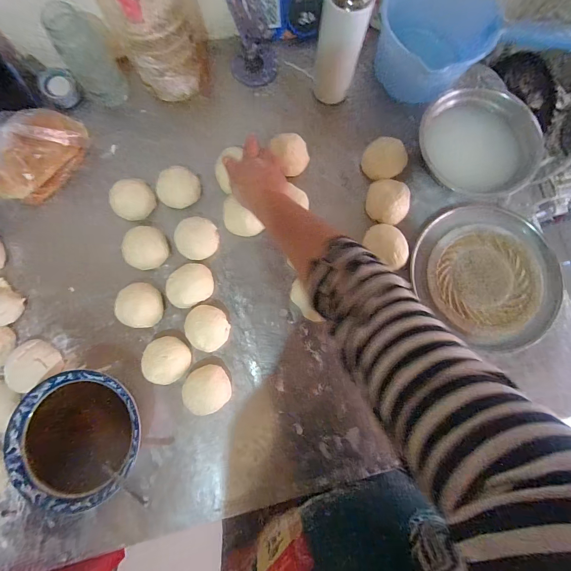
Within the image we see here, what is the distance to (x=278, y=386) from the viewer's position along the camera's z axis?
0.484 metres

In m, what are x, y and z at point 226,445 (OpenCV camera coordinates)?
(-0.092, 0.248, 0.465)

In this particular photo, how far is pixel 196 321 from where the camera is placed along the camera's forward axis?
1.501 ft

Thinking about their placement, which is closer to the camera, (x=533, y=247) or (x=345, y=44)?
(x=345, y=44)

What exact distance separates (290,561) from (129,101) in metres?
0.731

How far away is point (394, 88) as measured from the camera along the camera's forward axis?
0.505m

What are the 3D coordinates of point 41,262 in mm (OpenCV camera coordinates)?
(-408, -39, 502)

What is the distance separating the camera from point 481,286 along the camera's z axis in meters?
0.495

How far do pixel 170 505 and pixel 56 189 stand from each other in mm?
540

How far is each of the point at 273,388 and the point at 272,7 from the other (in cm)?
64.5

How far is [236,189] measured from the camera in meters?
0.444

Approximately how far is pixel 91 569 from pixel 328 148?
89.0 cm

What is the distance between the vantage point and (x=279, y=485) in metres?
0.455

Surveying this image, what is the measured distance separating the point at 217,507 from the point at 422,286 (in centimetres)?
46.0

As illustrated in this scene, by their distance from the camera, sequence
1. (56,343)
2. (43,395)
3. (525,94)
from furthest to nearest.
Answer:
(525,94) > (56,343) > (43,395)

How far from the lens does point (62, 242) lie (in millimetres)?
509

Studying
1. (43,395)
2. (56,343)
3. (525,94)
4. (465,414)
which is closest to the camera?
(465,414)

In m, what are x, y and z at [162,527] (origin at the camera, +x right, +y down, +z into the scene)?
(-0.180, 0.354, 0.441)

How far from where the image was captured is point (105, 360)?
47.9 cm

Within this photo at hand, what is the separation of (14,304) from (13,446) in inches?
8.18

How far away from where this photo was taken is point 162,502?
448 mm

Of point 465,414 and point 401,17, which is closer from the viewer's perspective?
point 465,414
